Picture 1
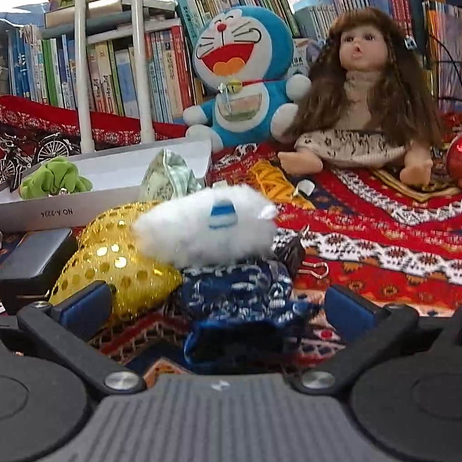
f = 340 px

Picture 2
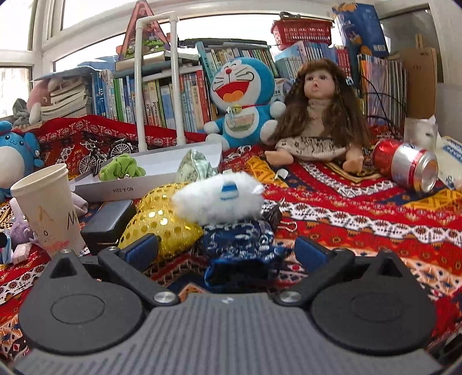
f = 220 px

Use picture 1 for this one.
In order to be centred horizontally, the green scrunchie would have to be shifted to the right.
